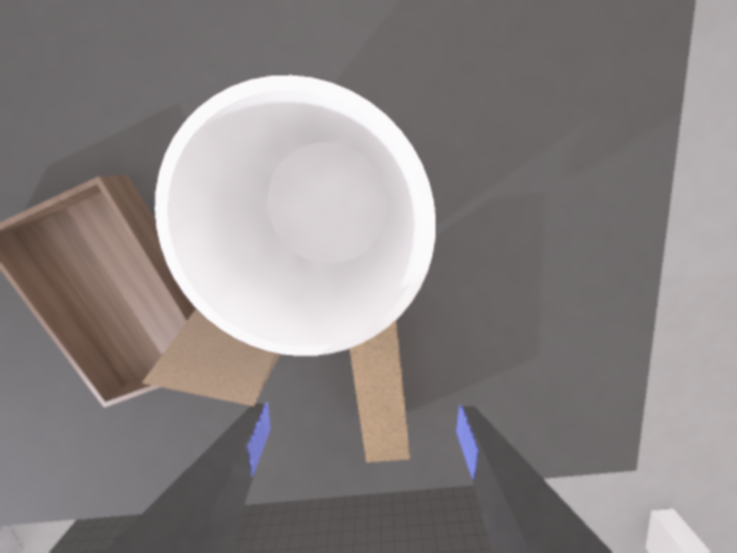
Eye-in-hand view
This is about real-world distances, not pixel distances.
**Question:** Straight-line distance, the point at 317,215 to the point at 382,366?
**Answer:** around 3.5 inches

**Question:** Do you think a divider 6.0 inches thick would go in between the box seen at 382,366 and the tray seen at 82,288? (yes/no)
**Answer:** no

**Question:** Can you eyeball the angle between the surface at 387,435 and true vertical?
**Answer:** around 90°

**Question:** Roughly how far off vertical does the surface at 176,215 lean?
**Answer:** around 0°

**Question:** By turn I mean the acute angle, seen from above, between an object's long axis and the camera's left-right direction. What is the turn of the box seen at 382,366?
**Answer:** around 83°

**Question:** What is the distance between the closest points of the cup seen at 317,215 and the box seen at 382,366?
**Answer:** around 0.4 inches

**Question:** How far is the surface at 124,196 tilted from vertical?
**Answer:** around 0°

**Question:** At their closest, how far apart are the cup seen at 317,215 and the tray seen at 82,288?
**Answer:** around 2.1 inches

